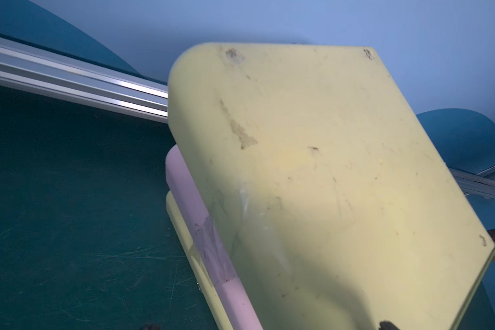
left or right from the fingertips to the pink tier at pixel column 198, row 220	Left
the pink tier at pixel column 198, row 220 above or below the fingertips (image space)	Above
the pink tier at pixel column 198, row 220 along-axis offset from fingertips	3.2 in
